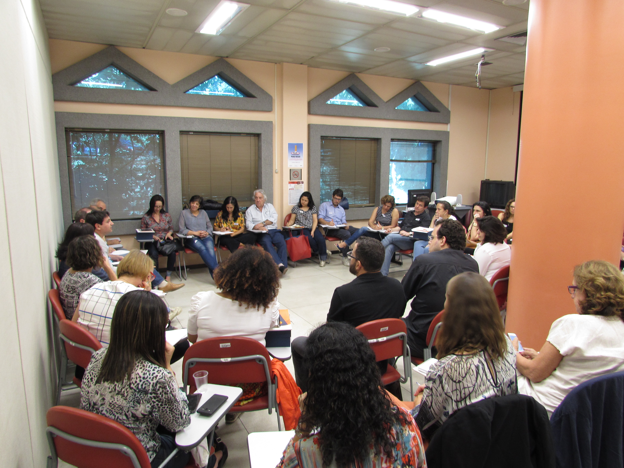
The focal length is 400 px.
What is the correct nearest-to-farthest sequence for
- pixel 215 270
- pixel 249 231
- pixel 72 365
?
1. pixel 215 270
2. pixel 72 365
3. pixel 249 231

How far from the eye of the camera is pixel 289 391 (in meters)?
1.94

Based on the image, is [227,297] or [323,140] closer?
[227,297]

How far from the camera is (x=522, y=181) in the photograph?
2854 millimetres

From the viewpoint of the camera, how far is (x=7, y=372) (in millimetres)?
1340

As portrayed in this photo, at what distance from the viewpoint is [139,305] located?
59.5 inches

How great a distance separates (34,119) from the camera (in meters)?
2.95

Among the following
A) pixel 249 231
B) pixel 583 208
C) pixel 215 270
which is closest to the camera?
pixel 215 270

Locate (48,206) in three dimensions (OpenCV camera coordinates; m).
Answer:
(-2.29, -0.24, 3.48)

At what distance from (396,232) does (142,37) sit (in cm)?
435

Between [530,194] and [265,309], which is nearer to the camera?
[265,309]

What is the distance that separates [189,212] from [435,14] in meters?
4.08

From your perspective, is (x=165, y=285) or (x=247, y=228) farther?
(x=247, y=228)

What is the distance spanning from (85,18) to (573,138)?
4.89 meters

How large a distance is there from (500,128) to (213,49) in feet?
20.0

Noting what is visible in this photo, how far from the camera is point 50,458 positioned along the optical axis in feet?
5.04

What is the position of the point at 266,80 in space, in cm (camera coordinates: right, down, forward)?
(-73, -248, 648)

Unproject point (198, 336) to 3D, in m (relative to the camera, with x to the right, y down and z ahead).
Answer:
(-0.63, 0.56, 2.21)

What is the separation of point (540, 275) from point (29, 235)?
10.3 feet

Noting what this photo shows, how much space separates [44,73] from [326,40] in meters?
3.28

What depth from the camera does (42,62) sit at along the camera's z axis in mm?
4047

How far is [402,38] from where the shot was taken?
5188 mm

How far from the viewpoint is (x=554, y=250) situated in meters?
2.68
